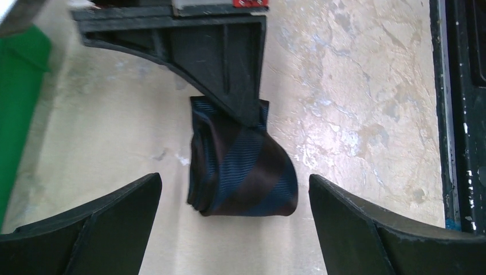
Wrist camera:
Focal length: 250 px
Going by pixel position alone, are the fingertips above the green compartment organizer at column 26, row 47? No.
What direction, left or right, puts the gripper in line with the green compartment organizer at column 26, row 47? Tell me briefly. Left, that's it.
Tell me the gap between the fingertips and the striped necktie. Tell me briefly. My estimate: 0.9 cm.
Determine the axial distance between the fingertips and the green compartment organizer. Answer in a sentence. It's 10.3 cm.
